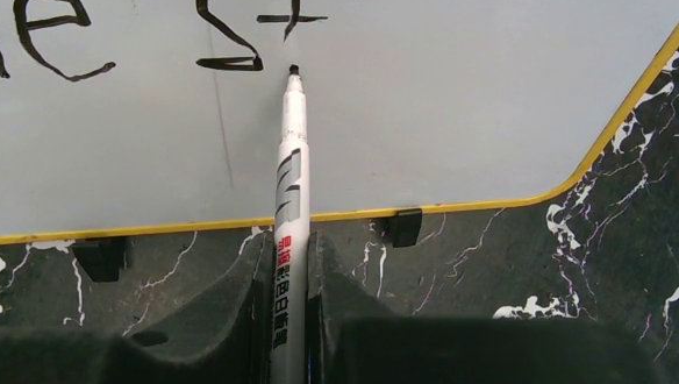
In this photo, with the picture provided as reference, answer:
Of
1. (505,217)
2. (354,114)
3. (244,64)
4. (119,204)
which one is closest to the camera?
(244,64)

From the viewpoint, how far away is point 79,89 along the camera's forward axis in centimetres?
17.1

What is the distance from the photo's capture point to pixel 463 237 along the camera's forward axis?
0.299m

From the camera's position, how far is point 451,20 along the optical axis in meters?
0.165

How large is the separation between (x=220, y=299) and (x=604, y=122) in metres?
0.186

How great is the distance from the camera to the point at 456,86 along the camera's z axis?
0.622 feet

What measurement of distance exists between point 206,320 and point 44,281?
0.226 metres

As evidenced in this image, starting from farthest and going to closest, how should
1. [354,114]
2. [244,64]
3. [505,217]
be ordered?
[505,217]
[354,114]
[244,64]

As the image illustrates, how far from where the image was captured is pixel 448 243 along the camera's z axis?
29.8cm

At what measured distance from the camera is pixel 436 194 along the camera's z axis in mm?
246

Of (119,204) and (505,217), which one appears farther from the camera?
(505,217)

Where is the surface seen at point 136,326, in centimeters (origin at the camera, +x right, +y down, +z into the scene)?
(-11.1, 7.4, 27.1)

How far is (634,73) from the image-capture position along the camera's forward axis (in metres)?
0.193

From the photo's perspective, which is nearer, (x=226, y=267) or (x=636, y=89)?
(x=636, y=89)

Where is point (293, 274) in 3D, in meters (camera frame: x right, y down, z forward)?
(-0.012, 0.021, 0.126)

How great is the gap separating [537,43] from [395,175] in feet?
0.266

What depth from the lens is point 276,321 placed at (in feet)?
0.375

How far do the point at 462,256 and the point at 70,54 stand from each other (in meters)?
0.228

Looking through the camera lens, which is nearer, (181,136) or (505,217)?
(181,136)

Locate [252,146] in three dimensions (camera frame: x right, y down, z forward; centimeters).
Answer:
(-3.6, -1.9, 20.5)

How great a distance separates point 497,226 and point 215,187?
169 millimetres

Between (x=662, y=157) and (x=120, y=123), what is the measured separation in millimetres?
313

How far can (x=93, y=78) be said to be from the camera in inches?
6.61
